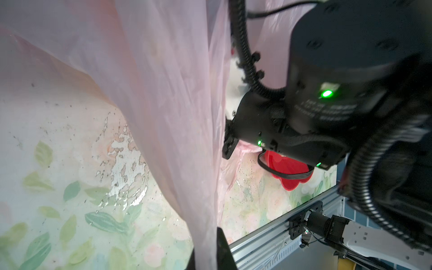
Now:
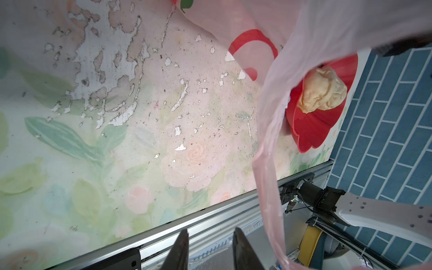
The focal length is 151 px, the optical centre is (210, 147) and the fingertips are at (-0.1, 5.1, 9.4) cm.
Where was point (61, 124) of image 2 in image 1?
[103, 213]
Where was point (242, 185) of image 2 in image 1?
[242, 227]
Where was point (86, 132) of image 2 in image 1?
[117, 214]
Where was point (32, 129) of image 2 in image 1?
[88, 220]
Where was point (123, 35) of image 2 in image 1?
[136, 152]
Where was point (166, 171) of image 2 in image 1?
[172, 228]
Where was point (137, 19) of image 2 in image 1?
[143, 141]
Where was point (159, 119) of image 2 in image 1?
[162, 193]
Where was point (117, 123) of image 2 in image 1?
[135, 203]
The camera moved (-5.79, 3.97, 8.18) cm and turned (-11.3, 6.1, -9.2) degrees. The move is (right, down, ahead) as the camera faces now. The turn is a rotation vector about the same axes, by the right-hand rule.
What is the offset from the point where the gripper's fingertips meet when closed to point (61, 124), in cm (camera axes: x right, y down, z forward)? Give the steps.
In image 1: (103, 213)
Lens distortion: small, but non-square pixels can throw off triangulation
Depth by eye ≈ 14.1 cm
Right of the camera = (x − centre x) × depth ÷ focal length = (61 − 210) × 14.1 ÷ 151 = -13.9 cm
Down from the camera = (y − centre y) × depth ÷ focal length = (124 − 147) × 14.1 ÷ 151 = -2.1 cm
From the fingertips = (right, down, depth) − fingertips = (-13.9, -2.1, 14.1) − (-0.1, 5.1, 9.4) = (-13.8, -7.2, 4.7) cm
Between the fingers? no
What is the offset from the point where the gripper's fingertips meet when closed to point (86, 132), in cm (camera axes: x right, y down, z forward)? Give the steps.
In image 1: (117, 214)
Lens distortion: small, but non-square pixels can throw off triangulation
Depth by eye ≈ 15.3 cm
Right of the camera = (x − centre x) × depth ÷ focal length = (86 − 210) × 15.3 ÷ 151 = -12.6 cm
Down from the camera = (y − centre y) × depth ÷ focal length = (132 − 147) × 15.3 ÷ 151 = -1.5 cm
From the fingertips = (right, down, depth) − fingertips = (-12.6, -1.5, 15.3) − (-0.1, 5.1, 9.4) = (-12.5, -6.6, 5.9) cm
Between the fingers? no
